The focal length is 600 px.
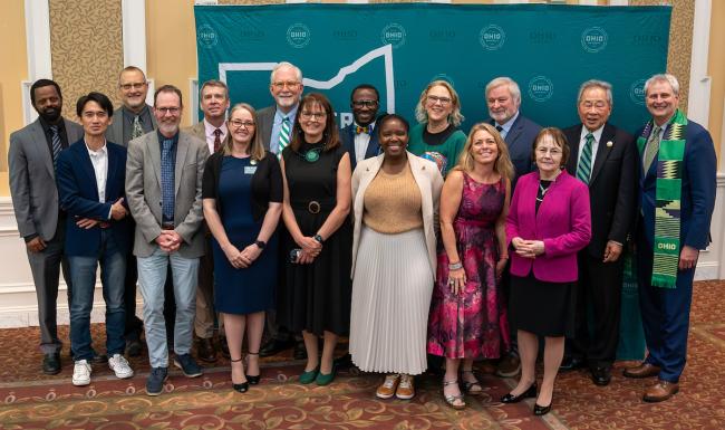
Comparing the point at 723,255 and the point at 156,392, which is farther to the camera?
the point at 723,255

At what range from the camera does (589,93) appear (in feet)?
11.0

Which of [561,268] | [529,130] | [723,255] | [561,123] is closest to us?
[561,268]

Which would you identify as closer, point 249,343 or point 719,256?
point 249,343

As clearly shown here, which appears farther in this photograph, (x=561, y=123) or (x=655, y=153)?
(x=561, y=123)

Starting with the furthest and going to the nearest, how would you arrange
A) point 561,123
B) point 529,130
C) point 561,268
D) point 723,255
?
point 723,255, point 561,123, point 529,130, point 561,268

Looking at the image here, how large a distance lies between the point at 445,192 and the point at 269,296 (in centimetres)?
112

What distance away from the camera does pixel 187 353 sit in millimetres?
3527

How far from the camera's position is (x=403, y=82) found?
162 inches

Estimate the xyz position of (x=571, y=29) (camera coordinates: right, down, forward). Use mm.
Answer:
(1406, -1245, 4059)

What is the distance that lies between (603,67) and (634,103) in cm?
32

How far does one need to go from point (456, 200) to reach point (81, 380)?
2.31m

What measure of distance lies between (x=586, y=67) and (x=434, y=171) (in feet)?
5.53

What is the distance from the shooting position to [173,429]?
9.42 ft

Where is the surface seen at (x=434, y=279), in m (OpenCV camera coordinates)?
(0.38, 0.34, 3.16)

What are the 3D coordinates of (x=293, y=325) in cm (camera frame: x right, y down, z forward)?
(-38, 61, 335)

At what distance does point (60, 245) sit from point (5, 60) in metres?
1.74

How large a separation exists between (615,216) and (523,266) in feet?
2.33

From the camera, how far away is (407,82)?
162 inches

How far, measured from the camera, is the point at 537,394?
3258mm

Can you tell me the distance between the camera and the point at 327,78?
13.5 ft

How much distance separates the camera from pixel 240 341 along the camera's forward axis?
3.37 meters

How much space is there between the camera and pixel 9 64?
4.40 metres
